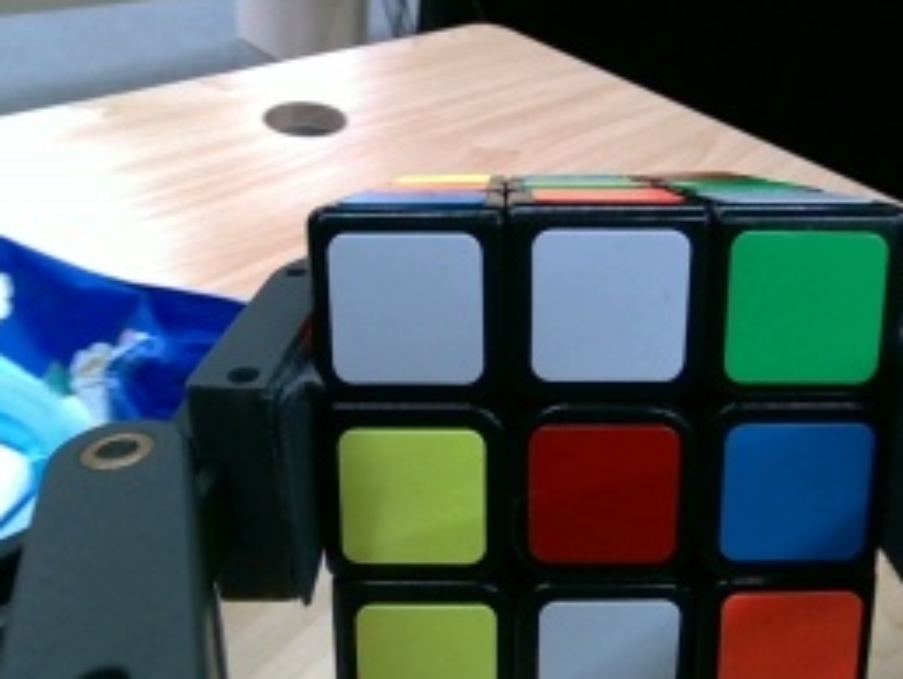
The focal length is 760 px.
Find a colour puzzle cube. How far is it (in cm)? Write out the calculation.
Pixel: (600, 337)
Endpoints: (316, 444), (880, 444)
Size in the image = 880 - 316 = 564 px
True size ≈ 6.0 cm
Distance from the camera = focal length · true size / size in the image = 760 · 6.0 / 564 = 8.1 cm
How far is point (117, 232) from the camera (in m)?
0.342
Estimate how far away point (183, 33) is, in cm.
193.9
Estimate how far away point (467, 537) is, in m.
0.083
